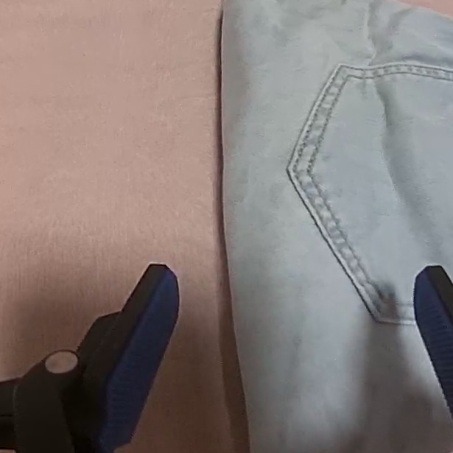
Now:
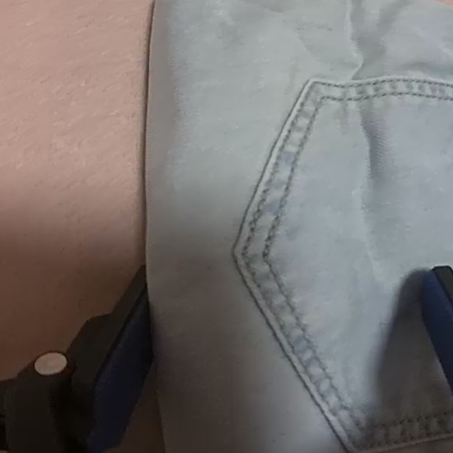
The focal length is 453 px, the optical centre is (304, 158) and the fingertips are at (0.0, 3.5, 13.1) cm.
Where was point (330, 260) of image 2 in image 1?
[355, 179]
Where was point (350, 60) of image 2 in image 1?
[366, 52]
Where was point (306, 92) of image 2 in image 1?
[335, 71]
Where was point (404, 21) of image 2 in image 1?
[404, 26]
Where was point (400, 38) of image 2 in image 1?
[402, 37]
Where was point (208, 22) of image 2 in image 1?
[265, 26]
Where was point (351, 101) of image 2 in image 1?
[368, 78]
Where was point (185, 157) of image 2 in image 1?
[251, 112]
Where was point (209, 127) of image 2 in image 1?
[268, 92]
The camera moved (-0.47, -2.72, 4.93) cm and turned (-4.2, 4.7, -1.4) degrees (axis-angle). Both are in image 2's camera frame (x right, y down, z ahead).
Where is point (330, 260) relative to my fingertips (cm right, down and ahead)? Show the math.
Match in image 1: (355, 179)
Lens distortion: small
With the camera's turn undone = (355, 179) rotated by (4.2, -4.7, 1.4) degrees = (317, 147)
Parallax in y = 147 - 260 = -113 px
Pixels from centre = 147 - 158 = -11 px
Depth = (focal length · move down - pixels from centre · move ahead) / parallax = (453 · (-2.72) - (-11) · 4.93) / (-113) = (-1232.16 - (-54.23)) / (-113) = -1177.93 / (-113) = 10.4 cm
Right of the camera = (x - centre x) · depth / focal length = (330 - 304) · 10.4 / 453 = 0.6 cm
Down from the camera = (y - centre y) · depth / focal length = (260 - 158) · 10.4 / 453 = 2.3 cm
Offset = (right, down, depth) - fingertips = (0.6, 2.3, 10.4) - (0.0, 3.5, 13.1) = (0.6, -1.2, -2.7) cm
Is that point where the fingertips would close? maybe
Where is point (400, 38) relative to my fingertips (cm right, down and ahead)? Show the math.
Match in image 1: (402, 37)
Lens distortion: small
With the camera's turn undone = (402, 37) rotated by (4.2, -4.7, 1.4) degrees = (369, 5)
Parallax in y = 5 - 38 = -33 px
Pixels from centre = 5 - 158 = -153 px
Depth = (focal length · move down - pixels from centre · move ahead) / parallax = (453 · (-2.72) - (-153) · 4.93) / (-33) = (-1232.16 - (-754.29)) / (-33) = -477.87 / (-33) = 14.5 cm
Right of the camera ≈ 3.2 cm
Down from the camera ≈ -4.0 cm
Offset = (right, down, depth) - fingertips = (3.2, -4.0, 14.5) - (0.0, 3.5, 13.1) = (3.2, -7.5, 1.4) cm
Is that point where the fingertips would close? no
